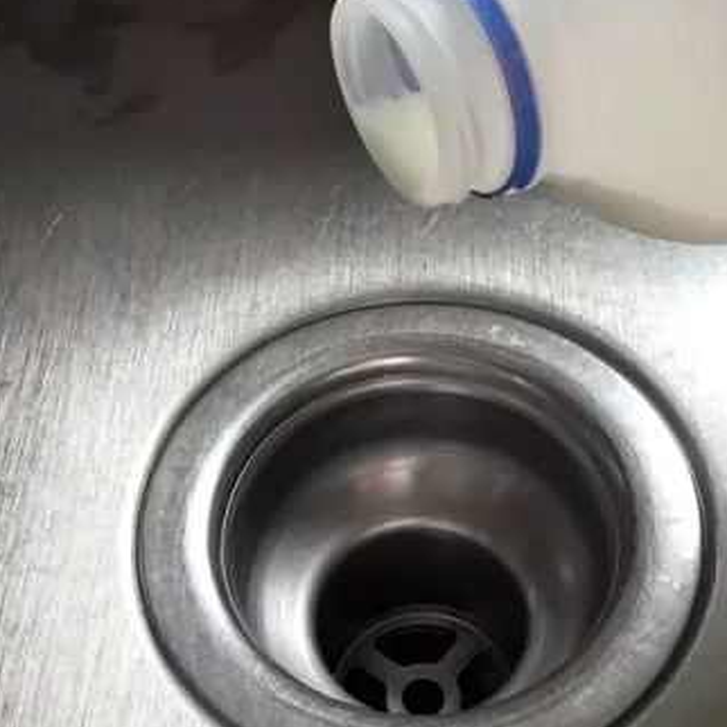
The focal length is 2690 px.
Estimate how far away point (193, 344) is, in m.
0.558
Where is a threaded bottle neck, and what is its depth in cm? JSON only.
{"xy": [425, 84], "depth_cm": 44.9}
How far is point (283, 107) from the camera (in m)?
0.609
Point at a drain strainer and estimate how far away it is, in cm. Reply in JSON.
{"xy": [421, 545], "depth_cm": 56.8}
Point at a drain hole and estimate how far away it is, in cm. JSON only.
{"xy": [421, 624], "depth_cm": 57.0}
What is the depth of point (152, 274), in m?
0.572
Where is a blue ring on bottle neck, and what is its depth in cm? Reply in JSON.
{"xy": [500, 50], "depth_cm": 44.5}
